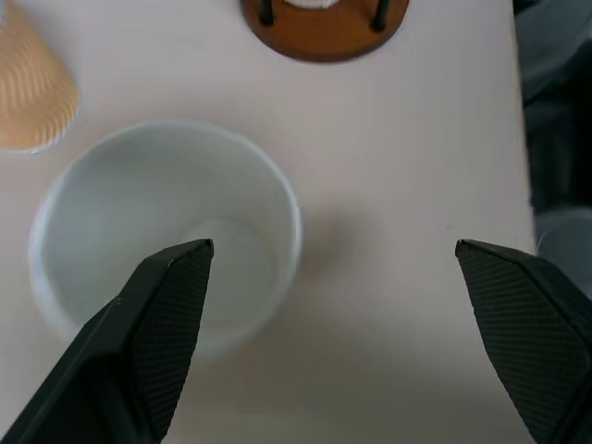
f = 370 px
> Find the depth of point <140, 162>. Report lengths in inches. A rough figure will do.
5 inches.
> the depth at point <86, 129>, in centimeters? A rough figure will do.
21 centimeters.
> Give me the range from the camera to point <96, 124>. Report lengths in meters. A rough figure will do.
0.21 meters.
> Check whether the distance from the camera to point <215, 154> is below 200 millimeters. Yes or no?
Yes.
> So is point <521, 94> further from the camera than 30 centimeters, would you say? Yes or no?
No.
